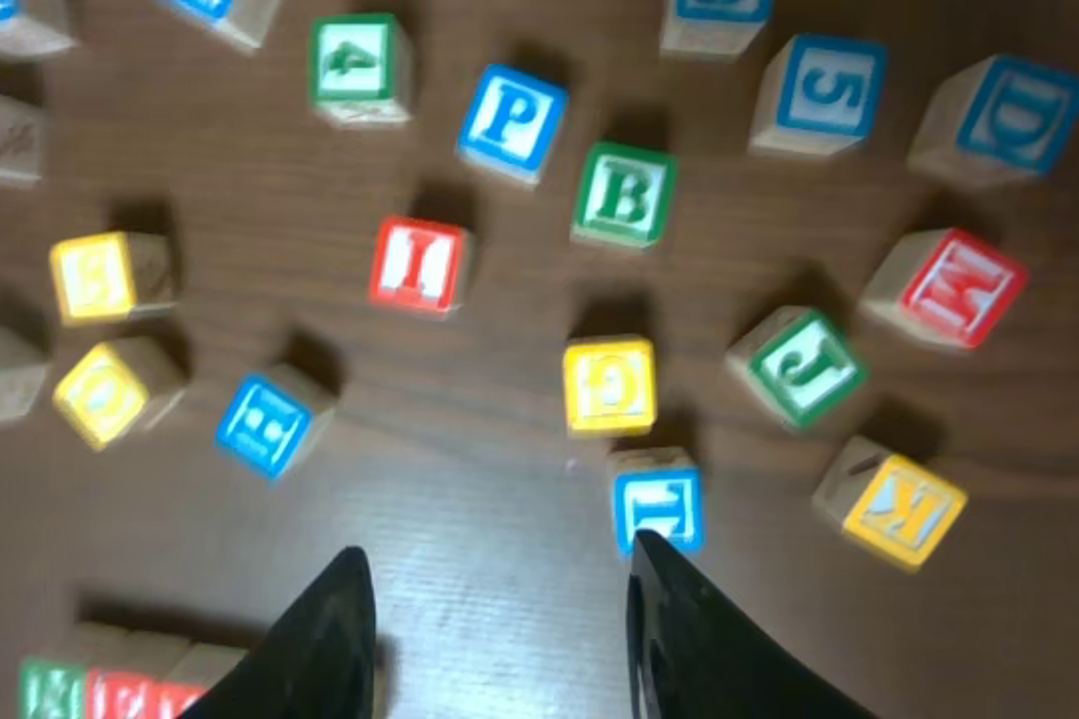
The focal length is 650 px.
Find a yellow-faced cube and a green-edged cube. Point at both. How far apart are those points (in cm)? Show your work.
Yellow-faced cube: pixel (612, 400), depth ≈ 23.0 cm
Green-edged cube: pixel (630, 172), depth ≈ 22.1 cm
Offset across the image ≈ 7.8 cm
Depth offset = 23.0 − 22.1 = 0.9 cm
Total distance = √(offset across the image² + depth offset²) = √(7.8² + 0.9²) = 7.9 cm
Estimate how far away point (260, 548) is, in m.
0.29
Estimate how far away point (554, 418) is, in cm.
26.4
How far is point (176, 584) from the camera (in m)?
0.29
